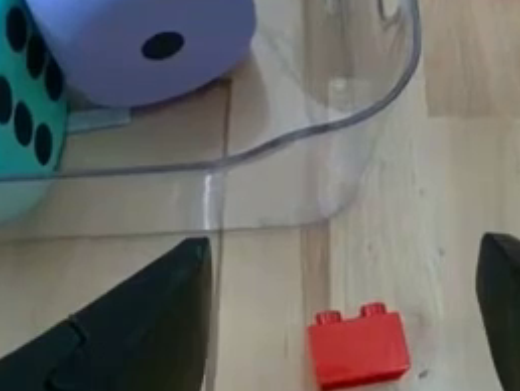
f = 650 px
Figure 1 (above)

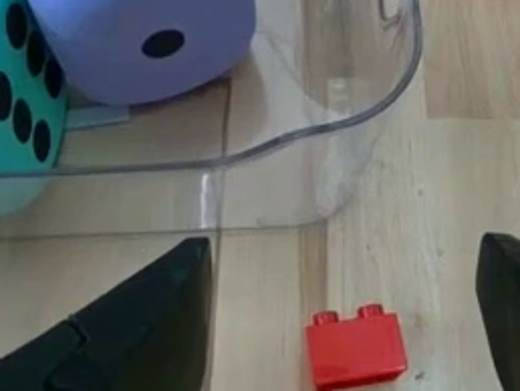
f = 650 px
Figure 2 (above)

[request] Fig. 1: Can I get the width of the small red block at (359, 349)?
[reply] 2.1cm
